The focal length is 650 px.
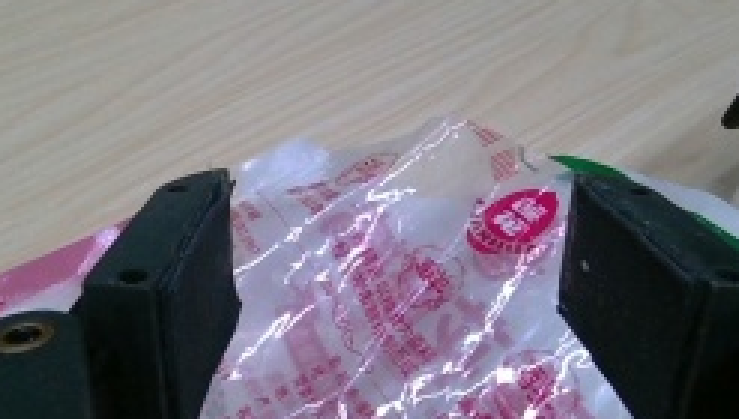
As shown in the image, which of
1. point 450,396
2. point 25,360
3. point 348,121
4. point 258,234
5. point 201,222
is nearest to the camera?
point 25,360

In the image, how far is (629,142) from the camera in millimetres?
271

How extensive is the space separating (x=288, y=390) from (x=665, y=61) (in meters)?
0.251

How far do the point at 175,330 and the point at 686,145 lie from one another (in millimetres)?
252

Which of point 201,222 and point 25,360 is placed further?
point 201,222

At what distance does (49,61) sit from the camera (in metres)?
0.303

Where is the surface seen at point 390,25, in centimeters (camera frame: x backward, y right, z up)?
(-32.9, 1.0, 9.3)

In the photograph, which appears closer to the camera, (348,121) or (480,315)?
(480,315)

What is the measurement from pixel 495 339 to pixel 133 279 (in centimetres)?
11.4

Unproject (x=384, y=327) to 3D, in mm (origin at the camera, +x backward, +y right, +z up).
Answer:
(-171, 4, -31)

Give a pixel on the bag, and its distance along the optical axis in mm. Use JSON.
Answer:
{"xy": [384, 381], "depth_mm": 163}

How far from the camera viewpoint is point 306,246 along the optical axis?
0.183 metres

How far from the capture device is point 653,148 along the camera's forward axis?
0.880 feet

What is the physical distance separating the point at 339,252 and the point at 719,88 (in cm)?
21.6

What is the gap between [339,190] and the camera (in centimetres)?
19.4

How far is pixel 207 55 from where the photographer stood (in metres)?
0.308

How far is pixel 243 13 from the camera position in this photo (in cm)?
33.4

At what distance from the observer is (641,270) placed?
8.5cm
